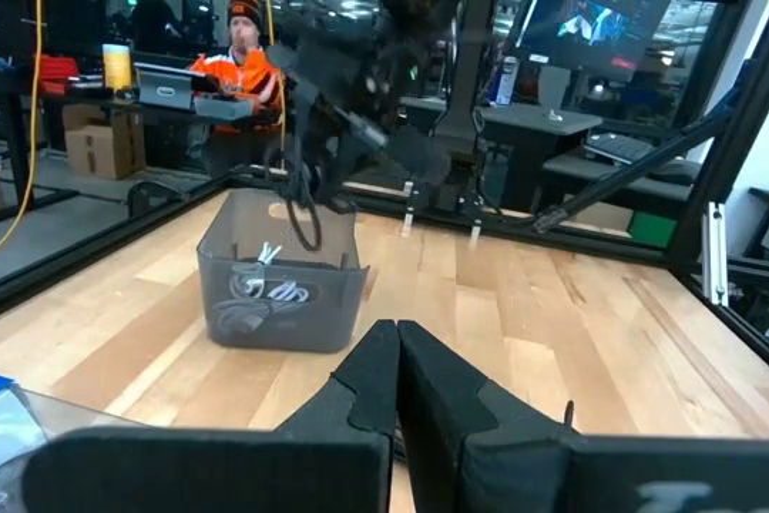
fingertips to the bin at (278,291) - 27.1 cm
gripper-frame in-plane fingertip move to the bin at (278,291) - left: 7.1 cm / down: 9.4 cm
